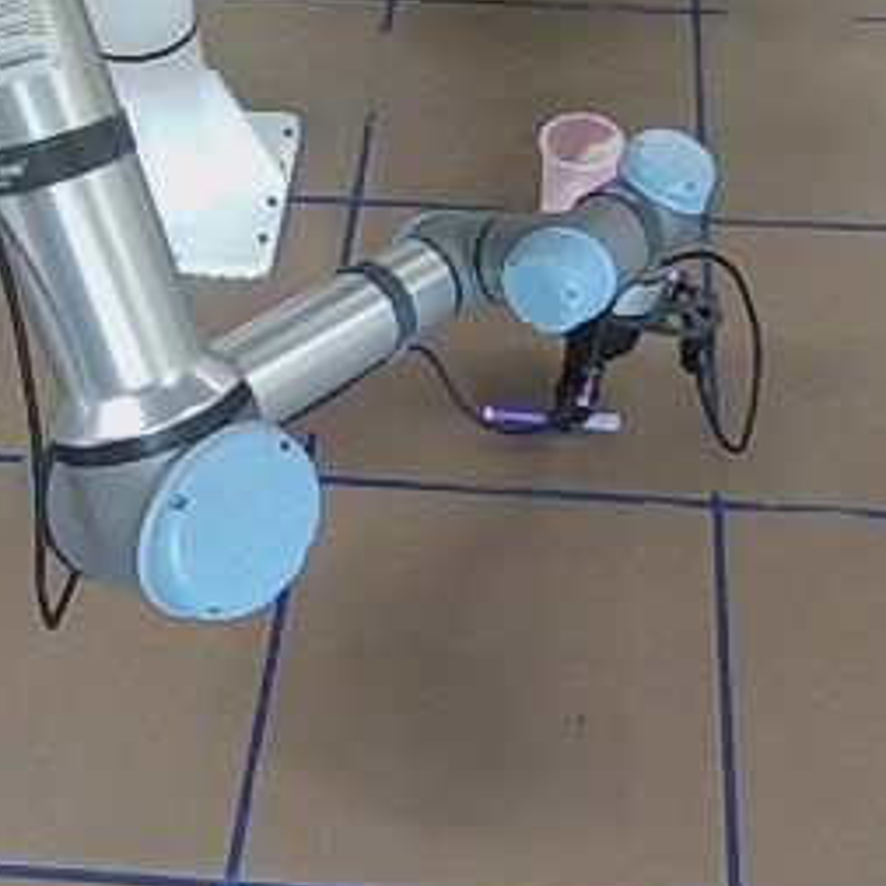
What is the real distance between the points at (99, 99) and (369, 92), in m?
1.000
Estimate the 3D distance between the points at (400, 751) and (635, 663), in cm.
22.1
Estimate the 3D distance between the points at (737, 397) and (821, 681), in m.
0.326
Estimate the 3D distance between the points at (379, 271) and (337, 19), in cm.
83.3
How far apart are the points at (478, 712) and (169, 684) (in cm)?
26.9
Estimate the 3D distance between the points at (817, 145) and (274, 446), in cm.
105.6
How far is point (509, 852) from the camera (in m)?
1.039
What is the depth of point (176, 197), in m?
1.431
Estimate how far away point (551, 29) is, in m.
1.686
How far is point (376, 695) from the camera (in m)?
1.123
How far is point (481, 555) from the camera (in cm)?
120.3
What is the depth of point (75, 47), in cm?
63.9
